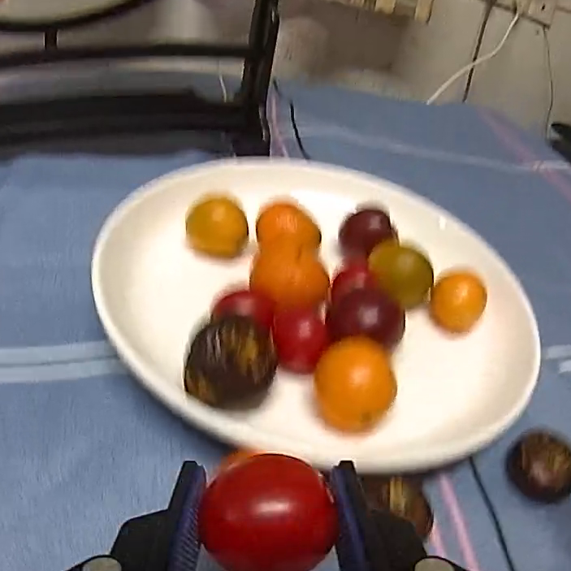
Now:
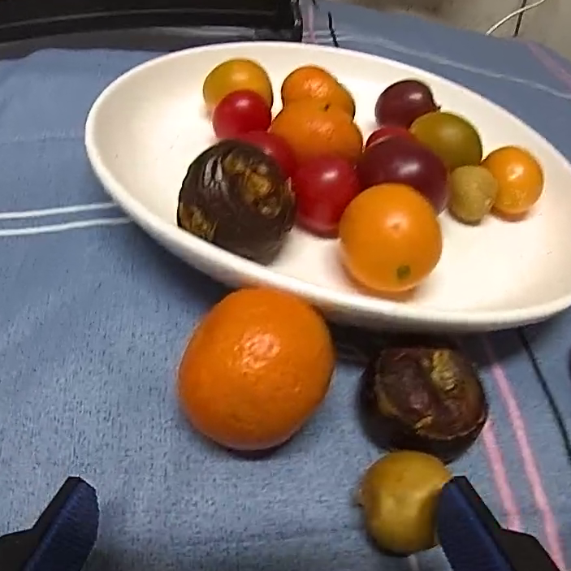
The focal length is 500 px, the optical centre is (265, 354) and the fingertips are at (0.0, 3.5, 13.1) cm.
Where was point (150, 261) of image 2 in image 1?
[158, 406]
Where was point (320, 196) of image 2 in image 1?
[297, 347]
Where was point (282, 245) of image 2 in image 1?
[267, 391]
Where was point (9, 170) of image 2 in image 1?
[16, 302]
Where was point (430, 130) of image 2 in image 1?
[388, 263]
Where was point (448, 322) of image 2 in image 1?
[404, 462]
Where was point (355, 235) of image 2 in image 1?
[327, 386]
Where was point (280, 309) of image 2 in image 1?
[275, 474]
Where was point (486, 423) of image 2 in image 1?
[432, 527]
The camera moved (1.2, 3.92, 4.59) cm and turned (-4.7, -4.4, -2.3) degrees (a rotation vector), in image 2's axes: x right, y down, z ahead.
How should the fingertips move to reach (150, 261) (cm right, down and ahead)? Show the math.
Match in image 1: (158, 406)
Lens distortion: small
Without the rotation = (158, 406) rotated by (4.7, 4.4, 2.3) degrees = (197, 361)
Shift in y = 361 - 261 = 100 px
Pixels from centre = 361 - 354 = 7 px
Depth = (focal length · move down - pixels from centre · move ahead) / shift = (500 · 3.92 - 7 · 4.59) / 100 = (1960 - 32.13) / 100 = 1927.87 / 100 = 19.3 cm
Right of the camera ≈ -4.6 cm
Down from the camera ≈ -3.7 cm
From the fingertips = (right, down, depth) - fingertips = (-4.6, -3.7, 19.3) - (0.0, 3.5, 13.1) = (-4.6, -7.2, 6.2) cm
Between the fingers? no
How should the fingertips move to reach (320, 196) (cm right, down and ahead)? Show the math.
Match in image 1: (297, 347)
Lens distortion: small
Without the rotation = (297, 347) rotated by (4.7, 4.4, 2.3) degrees = (337, 308)
Shift in y = 308 - 196 = 112 px
Pixels from centre = 308 - 354 = -46 px
Depth = (focal length · move down - pixels from centre · move ahead) / shift = (500 · 3.92 - (-46) · 4.59) / 112 = (1960 - (-211.14)) / 112 = 2171.14 / 112 = 19.4 cm
Right of the camera ≈ 2.2 cm
Down from the camera ≈ -6.4 cm
From the fingertips = (right, down, depth) - fingertips = (2.2, -6.4, 19.4) - (0.0, 3.5, 13.1) = (2.2, -9.9, 6.3) cm
Between the fingers? no
